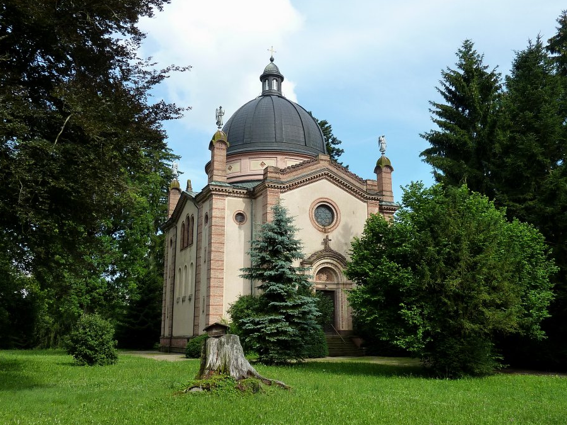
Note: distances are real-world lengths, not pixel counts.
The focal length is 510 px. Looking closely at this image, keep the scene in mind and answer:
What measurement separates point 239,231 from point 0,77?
1787 cm

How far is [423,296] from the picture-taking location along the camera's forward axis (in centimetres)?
1536

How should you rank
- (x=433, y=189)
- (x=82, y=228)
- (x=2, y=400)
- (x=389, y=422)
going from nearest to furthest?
(x=389, y=422) < (x=2, y=400) < (x=82, y=228) < (x=433, y=189)

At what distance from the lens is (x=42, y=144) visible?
9230 millimetres

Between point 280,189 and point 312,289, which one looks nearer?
point 312,289

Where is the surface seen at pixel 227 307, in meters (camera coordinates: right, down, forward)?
(-2.79, 4.71, 25.45)

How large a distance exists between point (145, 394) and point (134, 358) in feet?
42.9

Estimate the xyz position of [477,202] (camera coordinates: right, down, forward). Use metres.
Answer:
(6.41, -0.33, 16.92)

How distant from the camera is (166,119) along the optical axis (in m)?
11.6

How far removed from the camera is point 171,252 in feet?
115

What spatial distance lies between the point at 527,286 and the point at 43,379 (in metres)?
15.1

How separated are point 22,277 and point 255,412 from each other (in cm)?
1170

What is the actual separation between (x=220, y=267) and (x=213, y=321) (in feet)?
8.69

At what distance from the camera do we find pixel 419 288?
15313 millimetres

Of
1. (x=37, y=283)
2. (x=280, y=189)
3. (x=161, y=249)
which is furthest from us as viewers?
(x=161, y=249)

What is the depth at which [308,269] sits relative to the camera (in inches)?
861

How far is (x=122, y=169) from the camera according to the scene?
37.7 ft

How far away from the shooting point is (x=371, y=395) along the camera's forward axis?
1073cm

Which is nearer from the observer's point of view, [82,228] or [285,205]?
[82,228]

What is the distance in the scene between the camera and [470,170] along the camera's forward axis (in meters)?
23.4

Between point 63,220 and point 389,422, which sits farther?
point 63,220

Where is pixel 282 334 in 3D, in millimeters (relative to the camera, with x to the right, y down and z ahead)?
(-35, 4366, 18439)

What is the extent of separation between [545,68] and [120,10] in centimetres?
2095
